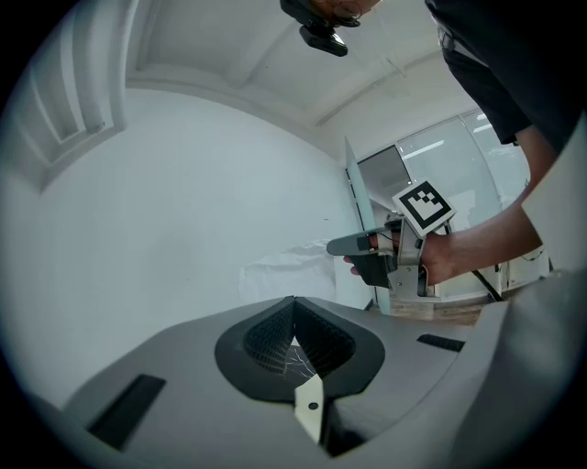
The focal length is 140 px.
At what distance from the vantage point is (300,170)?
4.455 feet

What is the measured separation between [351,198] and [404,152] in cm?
106.0

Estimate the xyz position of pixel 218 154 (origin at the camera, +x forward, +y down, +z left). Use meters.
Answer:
(0.818, -0.550, 0.534)

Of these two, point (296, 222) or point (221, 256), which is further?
point (296, 222)

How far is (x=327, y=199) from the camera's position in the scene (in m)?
1.59

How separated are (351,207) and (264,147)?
147.6 centimetres

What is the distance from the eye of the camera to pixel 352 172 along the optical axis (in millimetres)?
2133

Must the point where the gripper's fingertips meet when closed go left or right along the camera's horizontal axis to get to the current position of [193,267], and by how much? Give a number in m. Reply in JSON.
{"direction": "left", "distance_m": 0.551}

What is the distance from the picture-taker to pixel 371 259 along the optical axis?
188 millimetres

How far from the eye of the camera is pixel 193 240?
0.65 meters

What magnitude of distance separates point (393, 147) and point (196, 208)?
2709 mm

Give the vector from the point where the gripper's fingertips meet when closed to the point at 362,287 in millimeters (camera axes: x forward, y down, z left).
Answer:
(1696, 735, -965)

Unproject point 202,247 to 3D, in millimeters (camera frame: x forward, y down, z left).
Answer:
(680, 84, 515)

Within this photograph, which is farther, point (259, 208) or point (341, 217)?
point (341, 217)

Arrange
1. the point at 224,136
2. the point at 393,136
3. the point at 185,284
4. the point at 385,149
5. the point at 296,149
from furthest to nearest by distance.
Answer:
1. the point at 385,149
2. the point at 393,136
3. the point at 296,149
4. the point at 224,136
5. the point at 185,284

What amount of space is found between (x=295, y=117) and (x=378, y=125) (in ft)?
4.42

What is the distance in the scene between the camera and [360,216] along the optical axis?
2156mm

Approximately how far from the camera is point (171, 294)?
1.719ft

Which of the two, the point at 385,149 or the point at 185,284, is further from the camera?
the point at 385,149

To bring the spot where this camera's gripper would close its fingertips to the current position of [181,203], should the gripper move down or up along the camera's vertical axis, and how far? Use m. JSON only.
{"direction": "up", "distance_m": 0.215}

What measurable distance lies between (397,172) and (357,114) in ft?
4.14

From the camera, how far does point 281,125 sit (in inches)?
52.39

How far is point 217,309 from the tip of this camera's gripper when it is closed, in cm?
79.8

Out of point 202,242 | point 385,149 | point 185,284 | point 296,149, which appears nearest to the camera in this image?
point 185,284

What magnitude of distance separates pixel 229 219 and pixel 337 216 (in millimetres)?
1249

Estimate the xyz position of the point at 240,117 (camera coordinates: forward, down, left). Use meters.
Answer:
(0.980, -1.036, 0.489)

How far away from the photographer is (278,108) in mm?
1501
